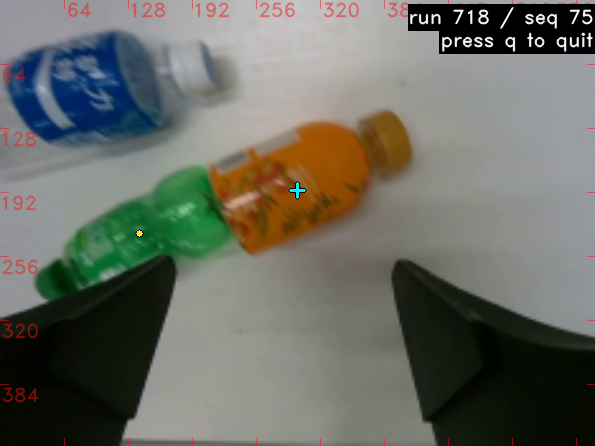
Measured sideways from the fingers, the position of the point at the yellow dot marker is 0.10m left.
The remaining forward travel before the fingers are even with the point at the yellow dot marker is 0.06m.
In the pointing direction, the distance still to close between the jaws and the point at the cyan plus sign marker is 0.06m.
